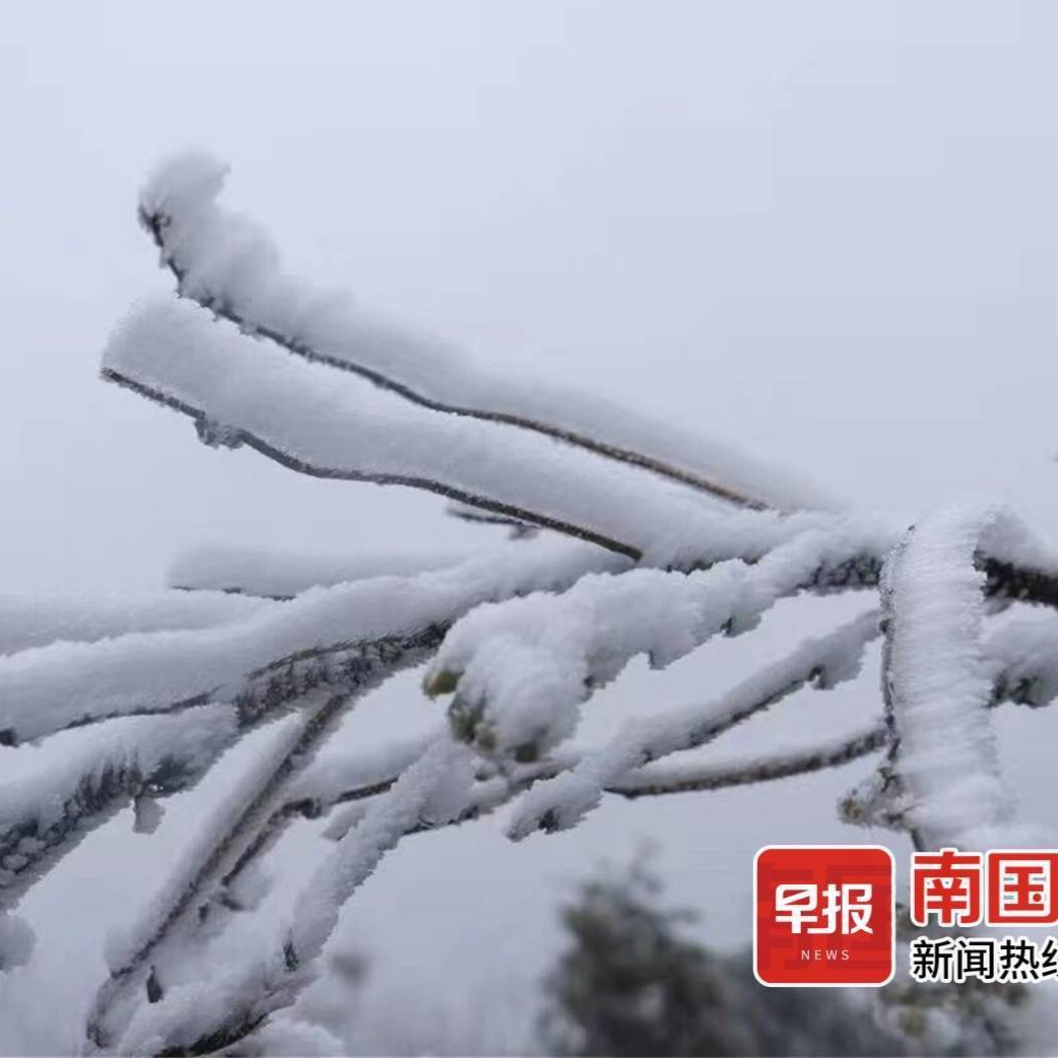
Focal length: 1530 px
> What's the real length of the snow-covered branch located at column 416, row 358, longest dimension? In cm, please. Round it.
17cm
